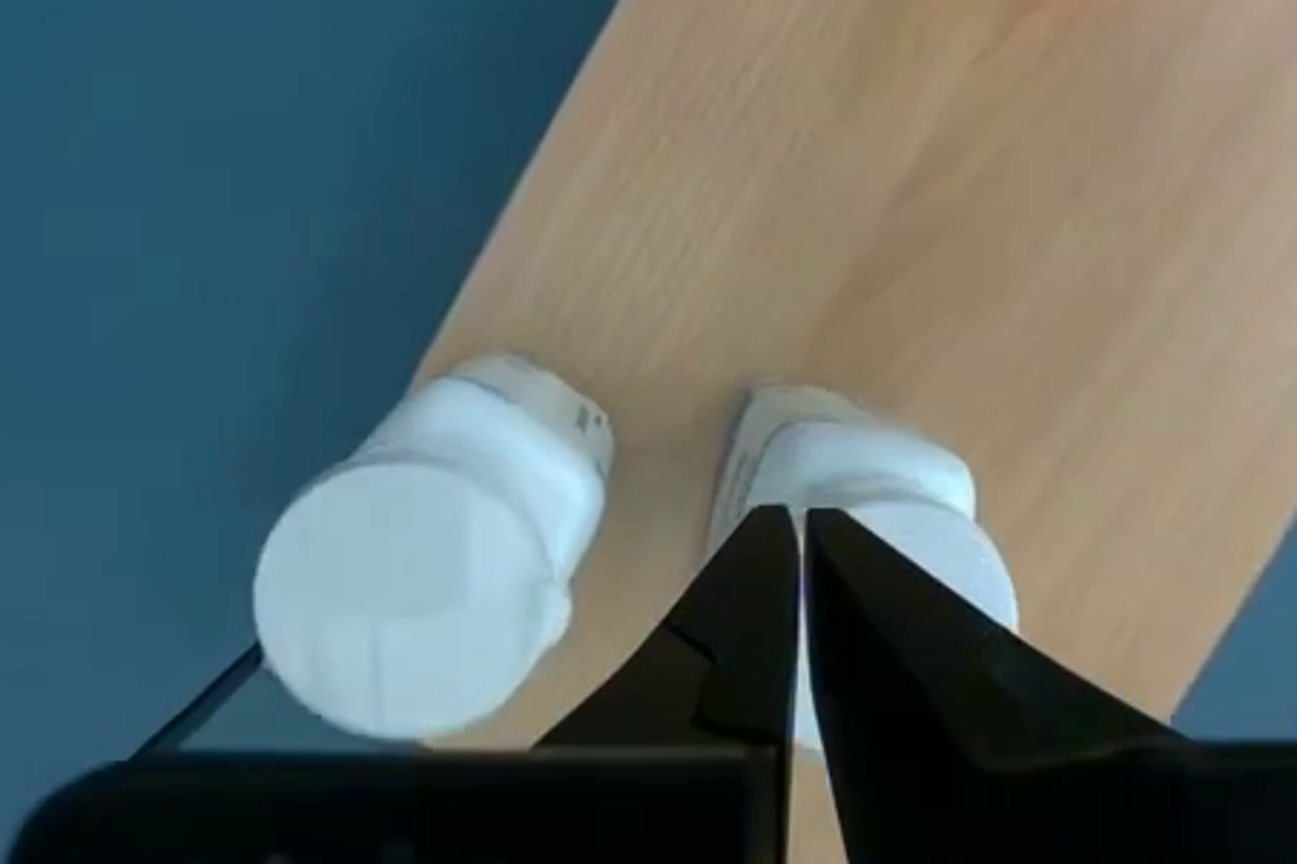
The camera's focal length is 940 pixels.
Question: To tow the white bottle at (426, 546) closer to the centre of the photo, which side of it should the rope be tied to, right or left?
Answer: right

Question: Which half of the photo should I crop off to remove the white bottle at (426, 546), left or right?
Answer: left

